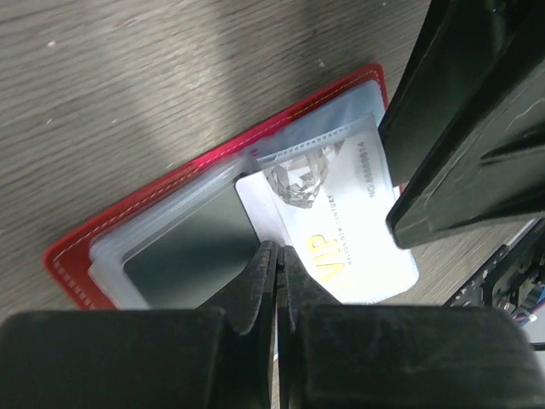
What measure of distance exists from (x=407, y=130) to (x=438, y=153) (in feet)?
0.112

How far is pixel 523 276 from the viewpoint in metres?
0.343

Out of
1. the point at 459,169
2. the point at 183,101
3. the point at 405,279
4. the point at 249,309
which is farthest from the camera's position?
the point at 405,279

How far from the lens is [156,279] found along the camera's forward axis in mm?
123

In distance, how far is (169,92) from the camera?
4.89 inches

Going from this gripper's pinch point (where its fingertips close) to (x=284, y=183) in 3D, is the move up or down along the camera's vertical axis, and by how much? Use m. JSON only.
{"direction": "up", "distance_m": 0.027}

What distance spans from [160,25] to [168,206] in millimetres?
58

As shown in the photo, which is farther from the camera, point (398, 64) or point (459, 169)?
point (398, 64)

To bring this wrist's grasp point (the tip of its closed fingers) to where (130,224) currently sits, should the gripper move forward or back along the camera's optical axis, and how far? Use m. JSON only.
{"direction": "back", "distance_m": 0.027}

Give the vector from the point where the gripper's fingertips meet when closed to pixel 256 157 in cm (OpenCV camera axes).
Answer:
(-0.7, -3.7, -1.0)

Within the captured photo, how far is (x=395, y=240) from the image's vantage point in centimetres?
11.8

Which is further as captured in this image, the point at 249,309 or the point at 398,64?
the point at 398,64

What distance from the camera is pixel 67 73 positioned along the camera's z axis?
10.7 cm

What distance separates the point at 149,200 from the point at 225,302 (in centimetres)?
5.8

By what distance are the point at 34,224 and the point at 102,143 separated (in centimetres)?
3.2

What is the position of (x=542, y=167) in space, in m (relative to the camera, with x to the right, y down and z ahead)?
(0.080, -0.011, 0.106)

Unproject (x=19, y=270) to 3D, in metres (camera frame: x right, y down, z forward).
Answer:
(-0.078, 0.020, 0.114)

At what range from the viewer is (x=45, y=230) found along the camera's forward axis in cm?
11.5

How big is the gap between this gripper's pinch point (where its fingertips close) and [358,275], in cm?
4.2

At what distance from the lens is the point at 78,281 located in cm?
12.2

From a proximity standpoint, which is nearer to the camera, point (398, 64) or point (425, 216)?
point (425, 216)

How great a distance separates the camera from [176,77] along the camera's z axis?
0.407 ft

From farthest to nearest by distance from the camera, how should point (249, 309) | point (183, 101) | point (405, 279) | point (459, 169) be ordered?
point (405, 279) → point (183, 101) → point (459, 169) → point (249, 309)

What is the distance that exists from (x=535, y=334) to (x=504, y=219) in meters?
0.463

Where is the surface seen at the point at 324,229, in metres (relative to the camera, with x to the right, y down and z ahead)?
(0.021, 0.010, 0.148)

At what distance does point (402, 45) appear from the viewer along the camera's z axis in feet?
0.588

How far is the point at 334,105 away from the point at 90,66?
94 millimetres
